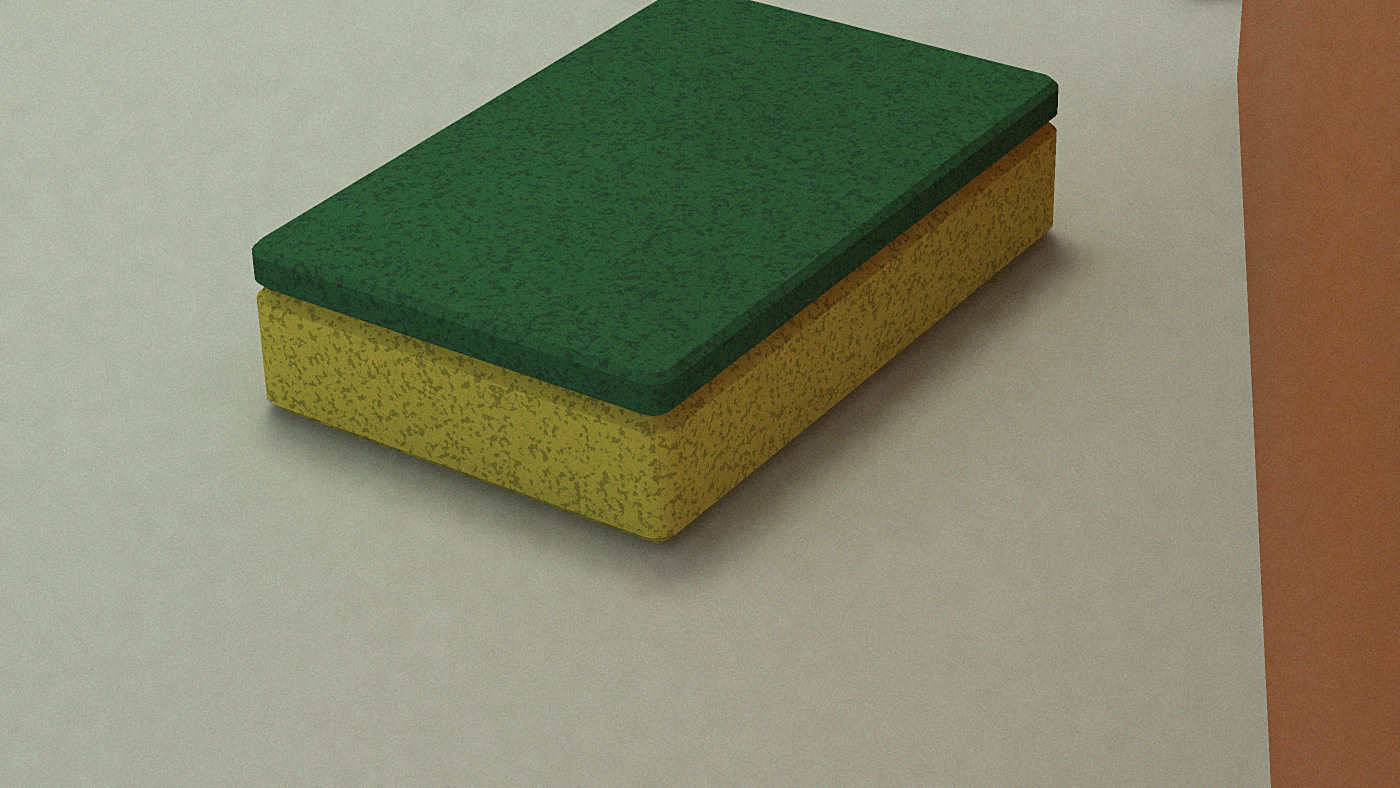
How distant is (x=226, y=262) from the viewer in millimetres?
467

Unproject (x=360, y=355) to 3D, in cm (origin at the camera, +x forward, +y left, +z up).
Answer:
(41.3, 4.4, 0.5)

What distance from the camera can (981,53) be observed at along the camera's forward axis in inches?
20.66

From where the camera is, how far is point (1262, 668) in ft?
1.23

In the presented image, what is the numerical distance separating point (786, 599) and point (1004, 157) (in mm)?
91

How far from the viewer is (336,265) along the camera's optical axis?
0.41m

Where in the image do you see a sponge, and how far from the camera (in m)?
(657,255), 0.413 m

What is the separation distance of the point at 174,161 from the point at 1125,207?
14.7 centimetres

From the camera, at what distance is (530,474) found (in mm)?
405

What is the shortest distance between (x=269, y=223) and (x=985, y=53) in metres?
0.12

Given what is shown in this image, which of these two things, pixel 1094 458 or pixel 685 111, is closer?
pixel 1094 458

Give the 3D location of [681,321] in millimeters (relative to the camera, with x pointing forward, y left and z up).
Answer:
(397, 2, 9)

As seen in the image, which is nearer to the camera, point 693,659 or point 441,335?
point 693,659

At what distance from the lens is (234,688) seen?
0.38 m

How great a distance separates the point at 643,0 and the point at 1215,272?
131 millimetres

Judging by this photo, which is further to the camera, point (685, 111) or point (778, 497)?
point (685, 111)

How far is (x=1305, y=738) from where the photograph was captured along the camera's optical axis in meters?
0.31

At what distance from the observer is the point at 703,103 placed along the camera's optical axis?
1.482 ft
